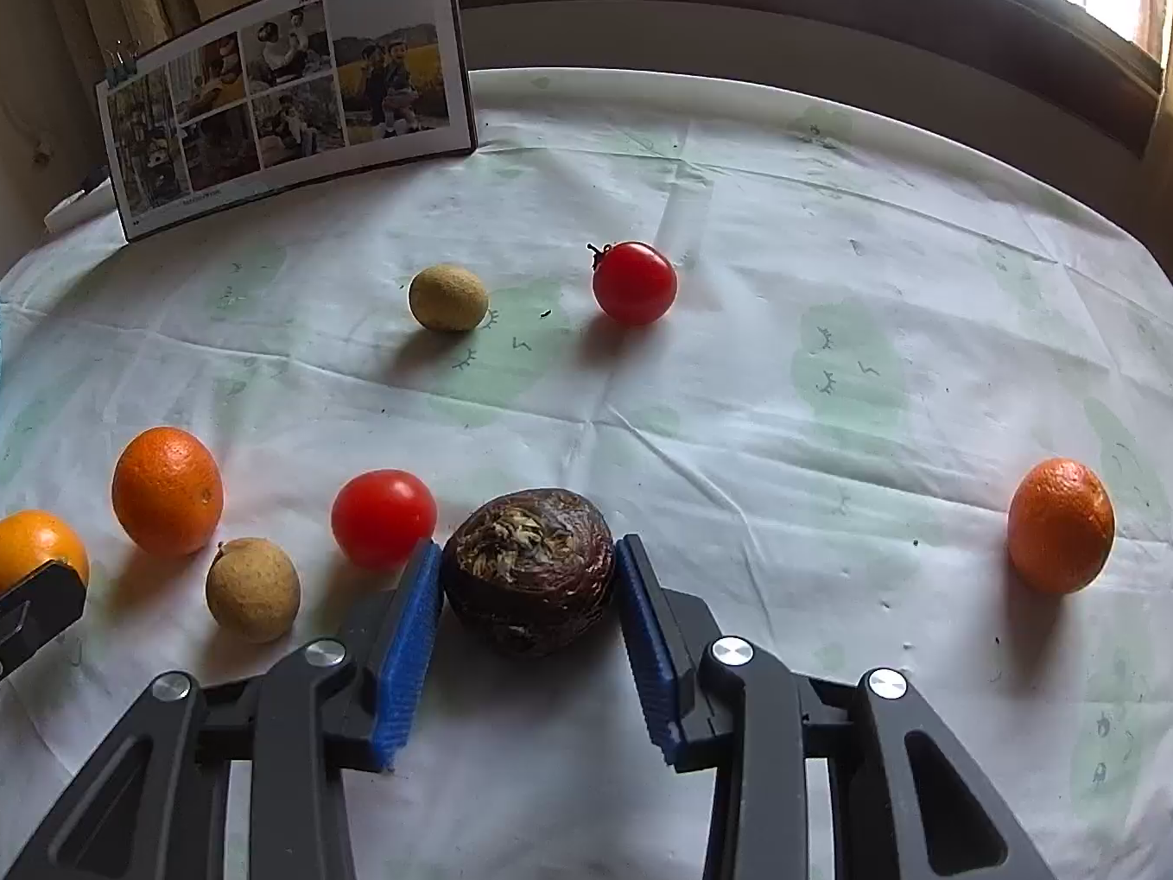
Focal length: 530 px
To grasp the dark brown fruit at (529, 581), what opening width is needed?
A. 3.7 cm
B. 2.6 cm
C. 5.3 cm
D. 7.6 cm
A
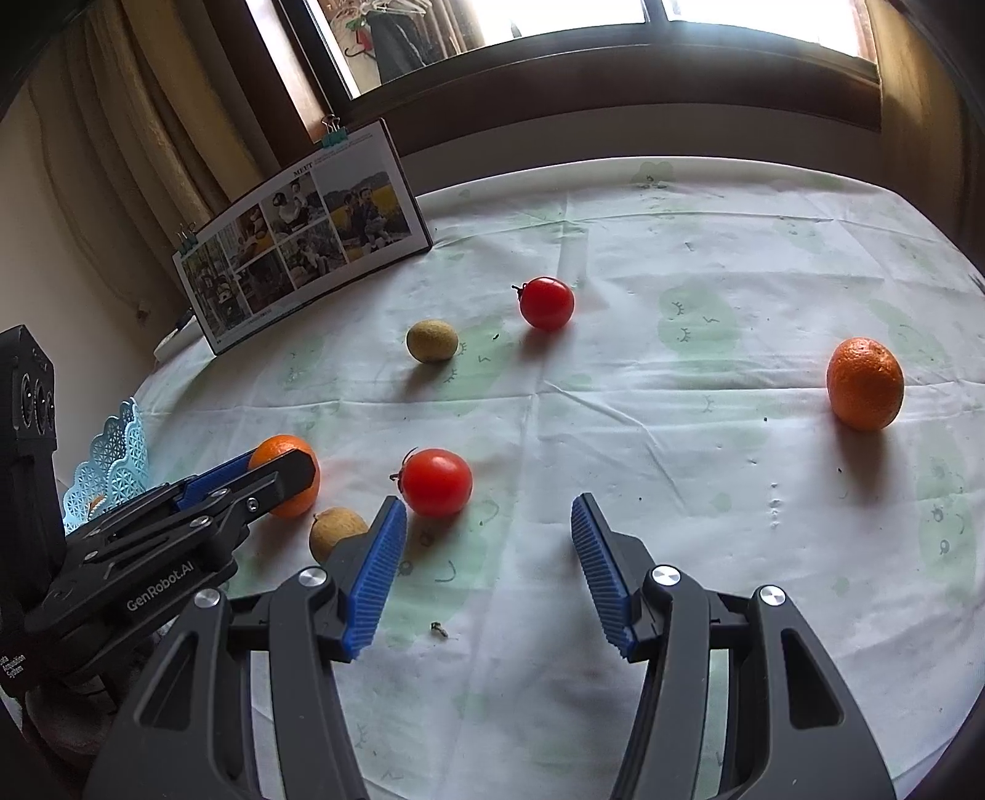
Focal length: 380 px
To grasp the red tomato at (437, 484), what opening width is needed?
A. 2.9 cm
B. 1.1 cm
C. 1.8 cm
A
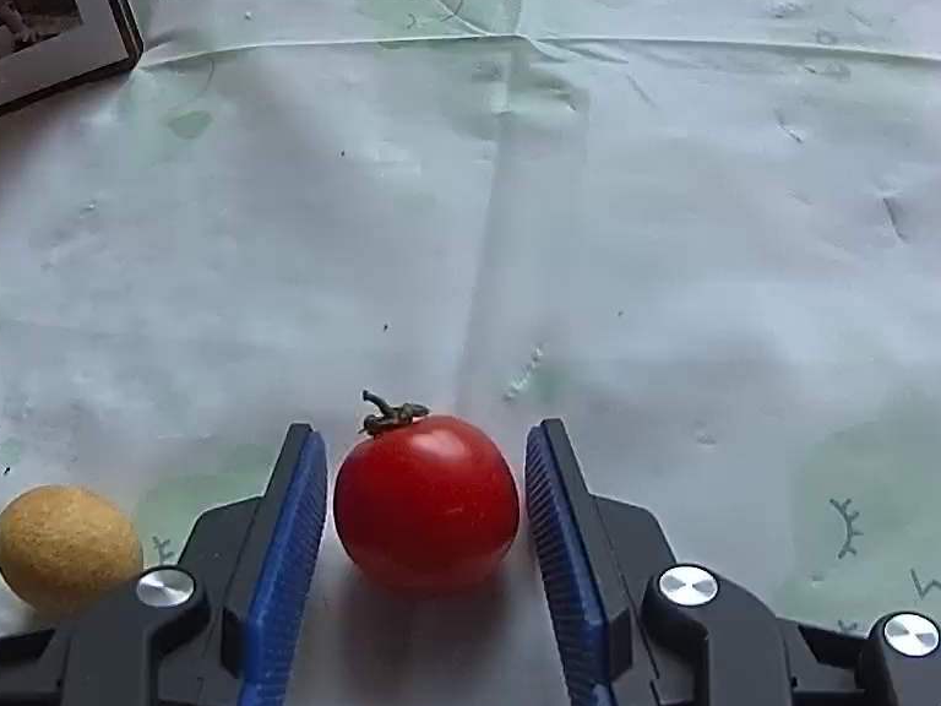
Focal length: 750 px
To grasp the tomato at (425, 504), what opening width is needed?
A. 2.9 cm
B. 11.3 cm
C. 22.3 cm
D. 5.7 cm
A
